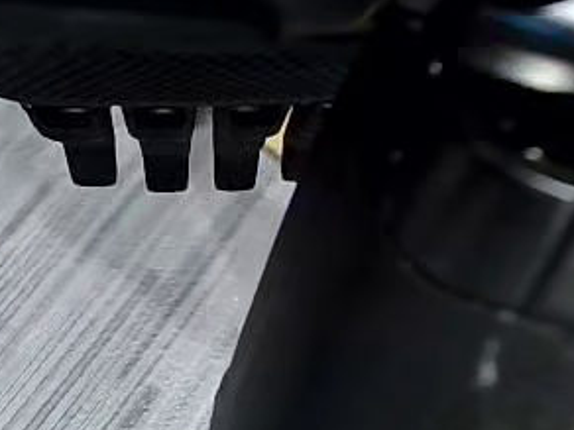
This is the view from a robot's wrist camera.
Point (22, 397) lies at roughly 0.557 m from the camera.
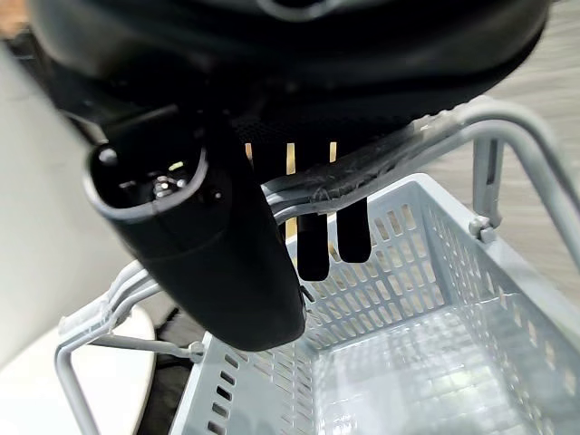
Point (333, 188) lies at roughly 0.097 m from the camera.
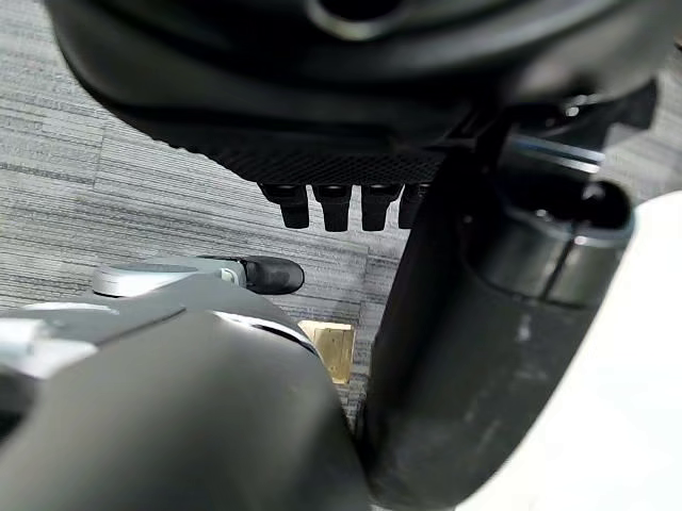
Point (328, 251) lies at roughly 0.646 m from the camera.
